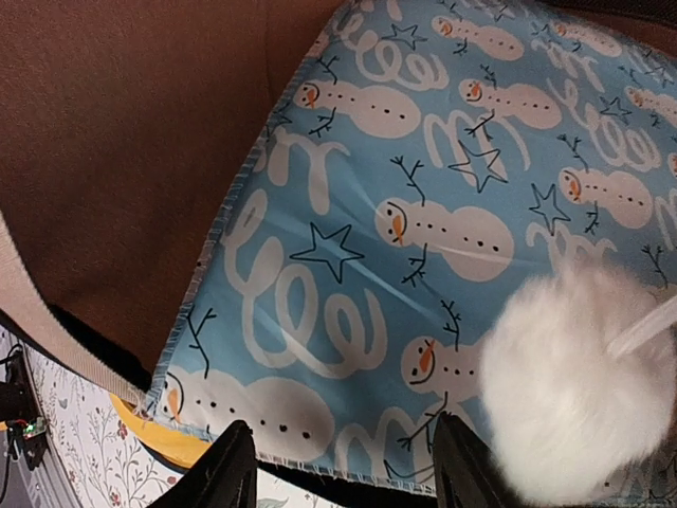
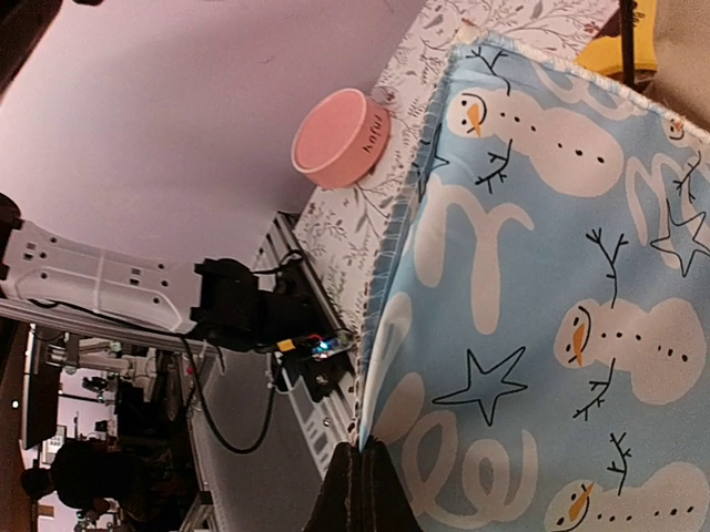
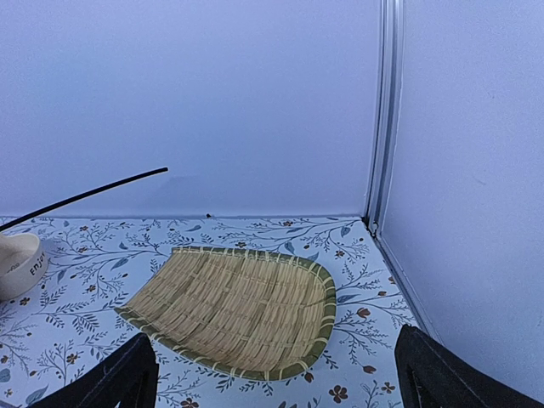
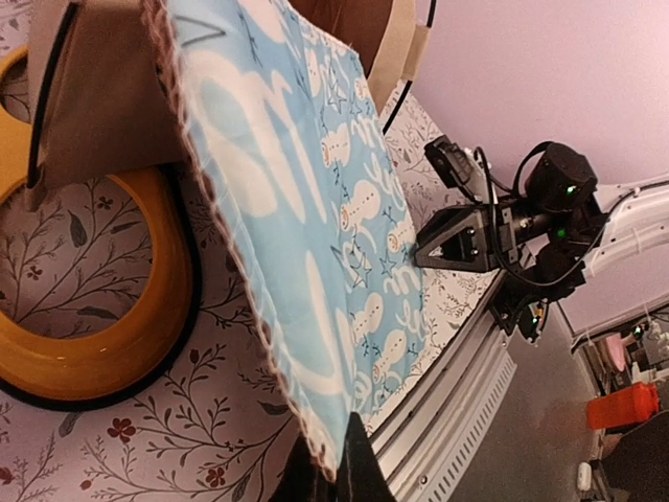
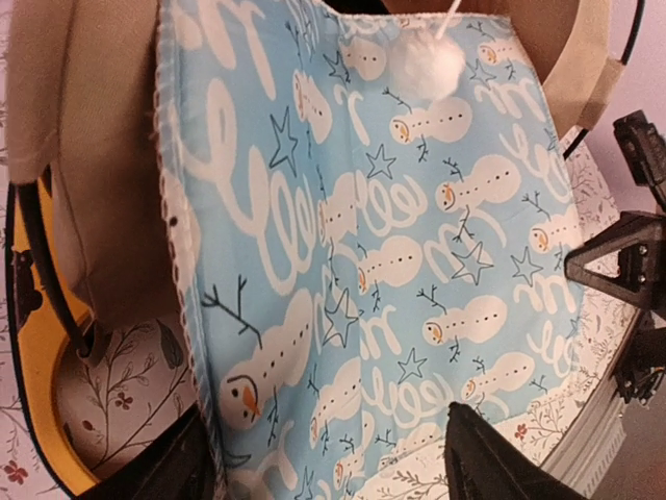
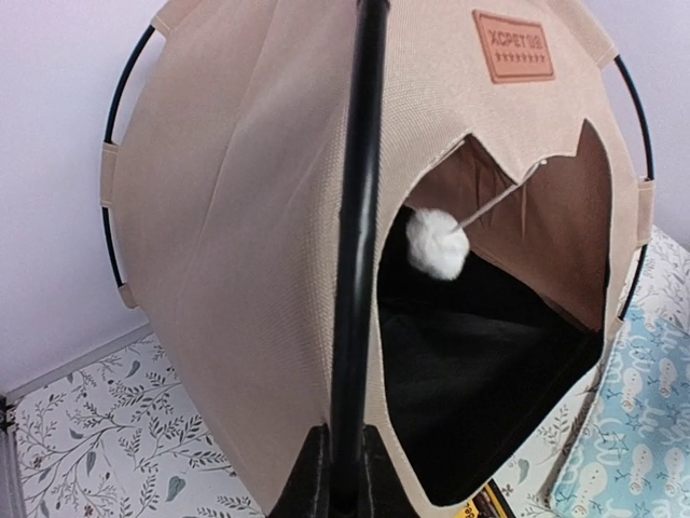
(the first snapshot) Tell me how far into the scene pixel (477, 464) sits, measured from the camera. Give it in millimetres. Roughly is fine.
around 66 millimeters
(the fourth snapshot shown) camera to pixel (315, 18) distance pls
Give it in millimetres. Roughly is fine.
around 406 millimeters
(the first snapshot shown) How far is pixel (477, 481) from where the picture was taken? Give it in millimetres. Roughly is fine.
around 62 millimeters
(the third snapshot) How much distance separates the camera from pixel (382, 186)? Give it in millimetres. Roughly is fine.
around 482 millimeters
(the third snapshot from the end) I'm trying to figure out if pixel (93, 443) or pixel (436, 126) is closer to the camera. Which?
pixel (93, 443)
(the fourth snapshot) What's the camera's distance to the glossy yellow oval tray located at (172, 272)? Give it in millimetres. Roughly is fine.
around 240 millimeters
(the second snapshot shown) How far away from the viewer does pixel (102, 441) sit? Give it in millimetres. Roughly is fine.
around 2277 millimeters
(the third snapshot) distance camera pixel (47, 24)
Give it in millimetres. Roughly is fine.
around 354 millimeters
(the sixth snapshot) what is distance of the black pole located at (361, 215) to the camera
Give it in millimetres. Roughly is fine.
around 65 millimeters
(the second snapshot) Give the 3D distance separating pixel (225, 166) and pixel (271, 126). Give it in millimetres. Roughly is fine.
around 91 millimeters
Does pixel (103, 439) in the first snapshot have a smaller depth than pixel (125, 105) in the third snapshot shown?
yes
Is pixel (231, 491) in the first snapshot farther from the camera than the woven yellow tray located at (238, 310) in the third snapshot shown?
no
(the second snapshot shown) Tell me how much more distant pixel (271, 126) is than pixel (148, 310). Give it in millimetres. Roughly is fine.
around 203 millimeters
